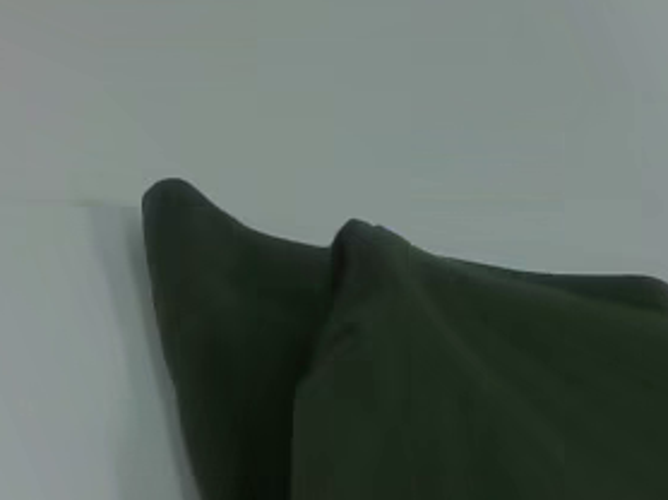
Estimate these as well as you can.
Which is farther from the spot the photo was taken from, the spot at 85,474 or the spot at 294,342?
The spot at 294,342, I'd say.
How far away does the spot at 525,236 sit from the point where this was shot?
Estimated at 409 millimeters.
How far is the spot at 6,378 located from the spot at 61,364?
14 millimeters
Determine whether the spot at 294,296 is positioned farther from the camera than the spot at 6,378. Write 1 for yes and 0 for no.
1
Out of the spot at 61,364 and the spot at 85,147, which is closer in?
Going with the spot at 61,364.
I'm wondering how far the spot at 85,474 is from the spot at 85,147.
Best guess: 114 millimeters.
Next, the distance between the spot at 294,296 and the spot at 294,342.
About 17 millimeters.
